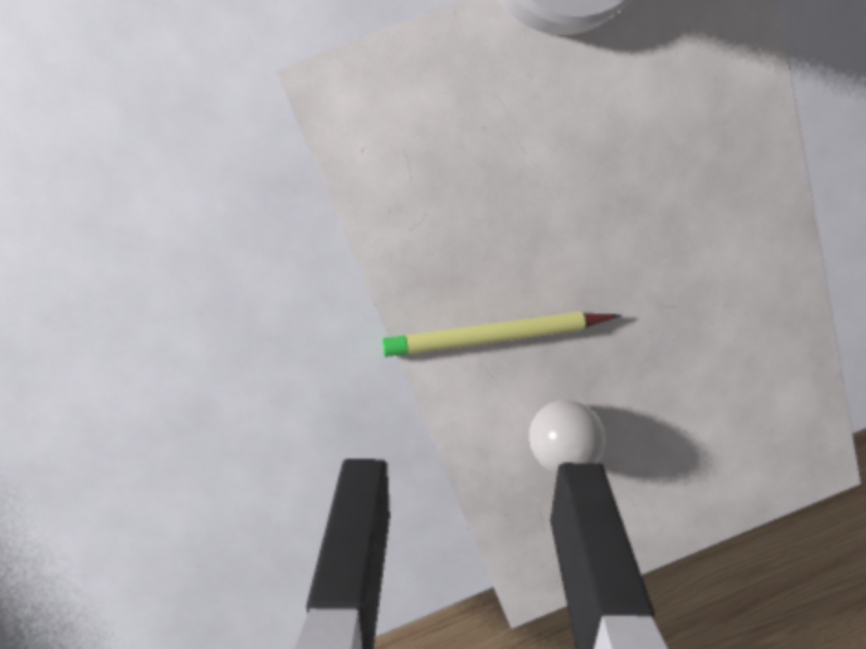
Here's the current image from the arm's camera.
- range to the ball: 30cm.
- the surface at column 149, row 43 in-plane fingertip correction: Left: 15cm, up: 6cm.
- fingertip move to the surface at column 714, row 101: Right: 14cm, up: 3cm, forward: 27cm.
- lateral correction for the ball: Right: 6cm.
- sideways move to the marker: Right: 2cm.
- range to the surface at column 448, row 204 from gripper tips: 23cm.
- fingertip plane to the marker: 21cm.
